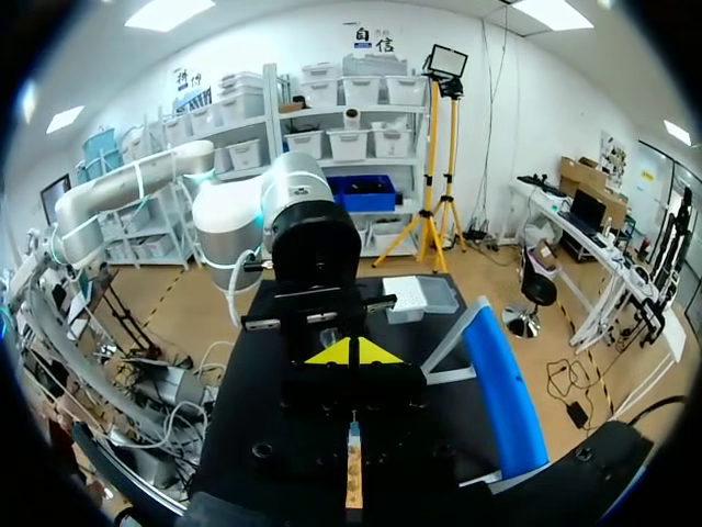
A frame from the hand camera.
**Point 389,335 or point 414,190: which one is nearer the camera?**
point 389,335

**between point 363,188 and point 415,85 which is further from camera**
point 363,188

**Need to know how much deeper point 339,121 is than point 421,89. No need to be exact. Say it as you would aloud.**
fifty-two centimetres

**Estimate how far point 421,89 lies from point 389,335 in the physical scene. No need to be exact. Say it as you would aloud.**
one hundred sixty-four centimetres

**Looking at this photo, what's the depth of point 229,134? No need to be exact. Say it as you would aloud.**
one hundred eighty-six centimetres

